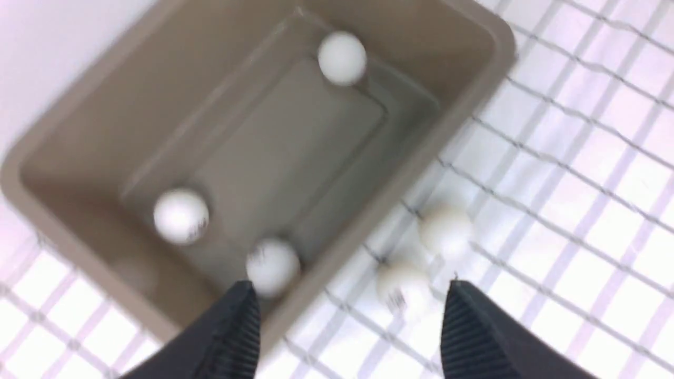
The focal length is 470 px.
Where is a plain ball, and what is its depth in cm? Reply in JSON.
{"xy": [343, 56], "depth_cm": 37.5}
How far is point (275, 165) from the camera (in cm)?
39.2
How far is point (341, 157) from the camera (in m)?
0.391
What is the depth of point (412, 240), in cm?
37.4
